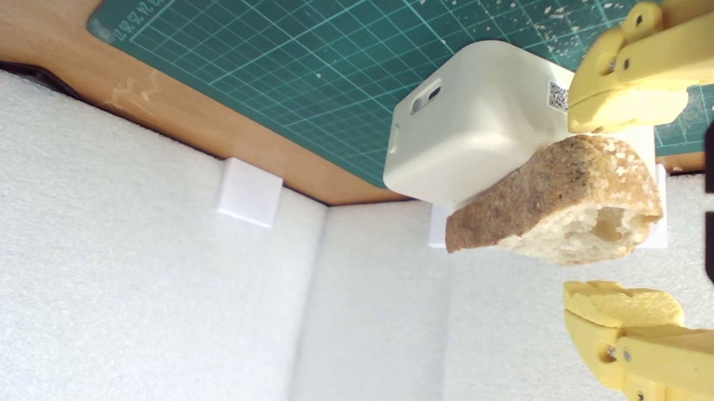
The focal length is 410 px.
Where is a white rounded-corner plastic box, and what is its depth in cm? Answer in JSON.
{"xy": [482, 115], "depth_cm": 21.3}
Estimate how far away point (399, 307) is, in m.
0.46
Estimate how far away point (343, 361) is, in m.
0.50
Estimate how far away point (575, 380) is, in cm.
33.3
